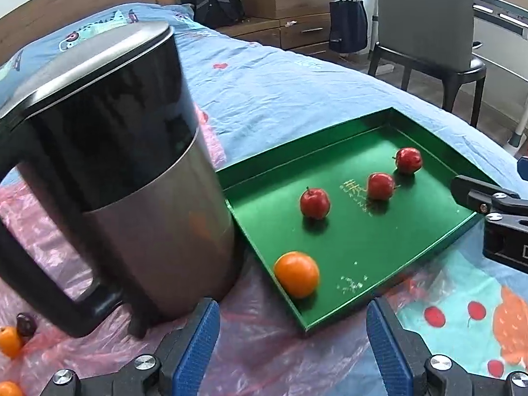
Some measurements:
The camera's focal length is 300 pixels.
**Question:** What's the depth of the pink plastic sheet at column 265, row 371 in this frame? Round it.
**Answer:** approx. 23 cm

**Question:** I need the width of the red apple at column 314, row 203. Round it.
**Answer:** approx. 3 cm

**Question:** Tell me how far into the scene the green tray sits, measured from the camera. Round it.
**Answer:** approx. 30 cm

